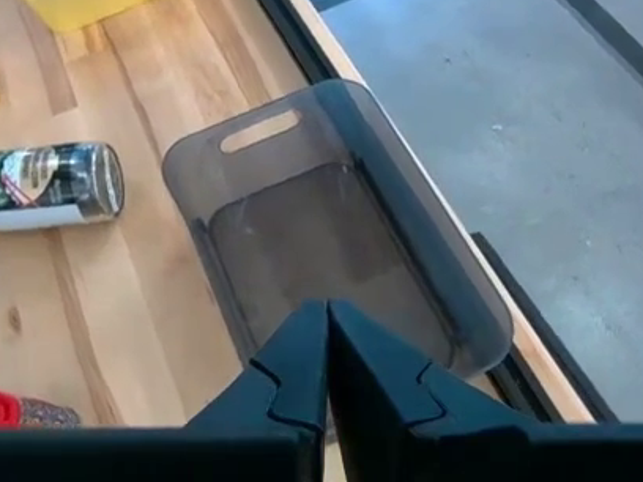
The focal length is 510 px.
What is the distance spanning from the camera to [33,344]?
13.54 inches

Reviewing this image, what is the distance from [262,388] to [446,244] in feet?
0.748

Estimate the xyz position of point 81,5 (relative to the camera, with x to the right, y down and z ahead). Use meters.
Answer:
(-0.216, -0.212, 0.445)

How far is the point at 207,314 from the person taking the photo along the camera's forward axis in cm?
35.1

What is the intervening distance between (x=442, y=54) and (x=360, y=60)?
24.0cm

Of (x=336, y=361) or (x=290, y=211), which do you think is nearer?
(x=336, y=361)

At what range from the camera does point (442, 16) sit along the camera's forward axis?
1593mm

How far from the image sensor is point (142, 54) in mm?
448

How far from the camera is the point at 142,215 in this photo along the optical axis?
38.3 centimetres

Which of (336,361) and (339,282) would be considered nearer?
(336,361)

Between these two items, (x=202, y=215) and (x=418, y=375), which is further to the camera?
(x=202, y=215)

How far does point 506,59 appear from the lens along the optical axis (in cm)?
152.2

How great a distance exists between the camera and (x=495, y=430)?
0.041m

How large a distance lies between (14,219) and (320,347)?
0.342 m

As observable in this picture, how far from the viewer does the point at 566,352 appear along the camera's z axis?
1.182 meters

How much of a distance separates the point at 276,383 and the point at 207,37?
447 mm

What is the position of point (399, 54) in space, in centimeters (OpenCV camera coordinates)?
(22.8, -55.2, 153.5)

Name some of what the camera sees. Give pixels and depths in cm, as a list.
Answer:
- grey bin [336, 226]: 37.6 cm
